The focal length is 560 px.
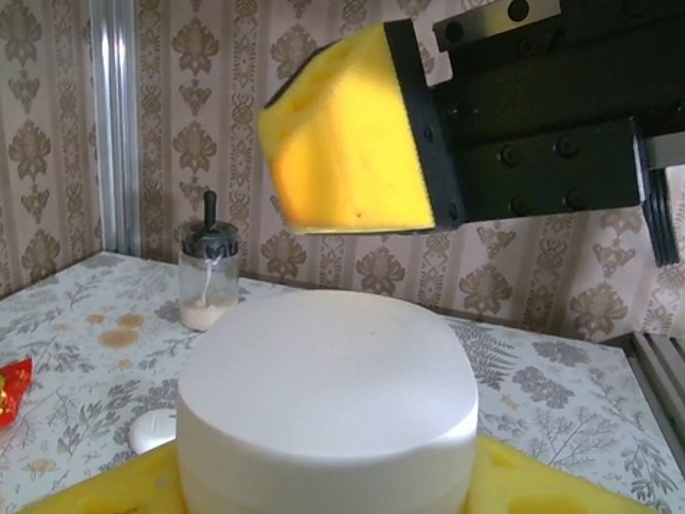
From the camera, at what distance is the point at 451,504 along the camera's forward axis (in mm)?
64

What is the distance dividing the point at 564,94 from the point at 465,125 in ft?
0.098

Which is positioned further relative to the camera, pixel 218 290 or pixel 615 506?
pixel 218 290

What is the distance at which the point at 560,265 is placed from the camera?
71.0 cm

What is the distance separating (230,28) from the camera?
72.2 cm

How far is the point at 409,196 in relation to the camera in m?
0.151

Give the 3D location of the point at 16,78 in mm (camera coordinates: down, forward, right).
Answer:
(-205, 625, -374)

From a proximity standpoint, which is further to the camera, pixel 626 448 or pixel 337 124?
pixel 626 448

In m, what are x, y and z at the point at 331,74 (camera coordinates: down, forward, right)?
(-0.044, 0.136, -0.003)

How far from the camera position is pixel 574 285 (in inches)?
28.08

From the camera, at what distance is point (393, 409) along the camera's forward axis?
0.063 metres

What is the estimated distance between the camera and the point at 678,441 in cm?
50.6

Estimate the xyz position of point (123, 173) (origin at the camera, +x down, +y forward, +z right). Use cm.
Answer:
(-12.1, 80.3, -31.9)

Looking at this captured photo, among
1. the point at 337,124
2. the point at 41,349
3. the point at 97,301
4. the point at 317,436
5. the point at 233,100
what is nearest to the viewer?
the point at 317,436

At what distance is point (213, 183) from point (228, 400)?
2.494 ft

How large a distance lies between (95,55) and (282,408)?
2.653ft

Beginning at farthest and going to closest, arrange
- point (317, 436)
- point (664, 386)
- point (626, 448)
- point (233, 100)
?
point (233, 100) > point (664, 386) > point (626, 448) > point (317, 436)

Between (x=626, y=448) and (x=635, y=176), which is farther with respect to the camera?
(x=626, y=448)

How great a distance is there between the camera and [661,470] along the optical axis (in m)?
0.463

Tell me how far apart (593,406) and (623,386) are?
0.214 feet

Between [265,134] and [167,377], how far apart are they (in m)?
0.440

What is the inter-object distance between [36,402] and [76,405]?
3.5 centimetres

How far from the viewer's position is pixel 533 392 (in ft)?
1.825
